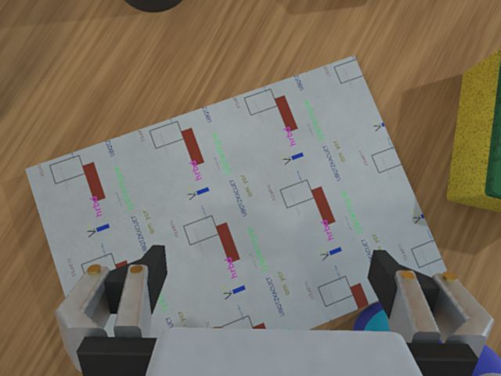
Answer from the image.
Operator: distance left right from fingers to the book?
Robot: Left by 11 millimeters
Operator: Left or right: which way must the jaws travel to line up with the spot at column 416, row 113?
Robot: Right
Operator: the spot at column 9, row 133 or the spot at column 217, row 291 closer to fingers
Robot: The spot at column 217, row 291
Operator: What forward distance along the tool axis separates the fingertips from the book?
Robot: Approximately 60 millimeters
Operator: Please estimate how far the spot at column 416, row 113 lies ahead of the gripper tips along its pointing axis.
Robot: Approximately 109 millimeters
